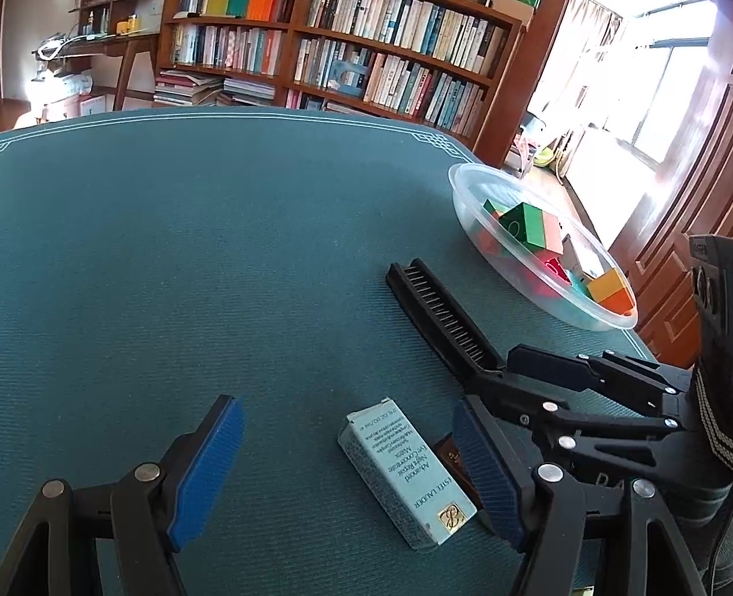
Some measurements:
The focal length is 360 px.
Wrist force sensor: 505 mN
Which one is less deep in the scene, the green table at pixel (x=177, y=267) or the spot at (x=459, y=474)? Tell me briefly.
The nearer one is the spot at (x=459, y=474).
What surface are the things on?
A dark blue-green tabletop
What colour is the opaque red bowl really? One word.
Clear
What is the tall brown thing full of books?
A wooden bookcase
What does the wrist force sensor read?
The wrist force sensor reads 505 mN.
